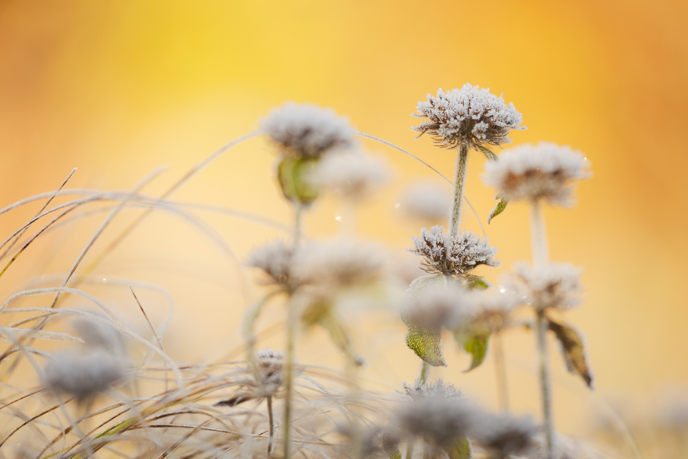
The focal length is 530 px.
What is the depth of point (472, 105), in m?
0.182
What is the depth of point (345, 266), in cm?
12.5
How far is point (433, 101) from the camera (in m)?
0.190
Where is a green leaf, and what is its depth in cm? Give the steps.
Position in the image: (422, 334)
Opposite edges: (423, 276), (428, 364)
Apparent size = √((428 - 423)² + (364 - 276)²) = 88 px
Real size ≈ 2.9 cm
Depth = focal length × real size / apparent size = 530 × 2.9 / 88 = 17.5 cm
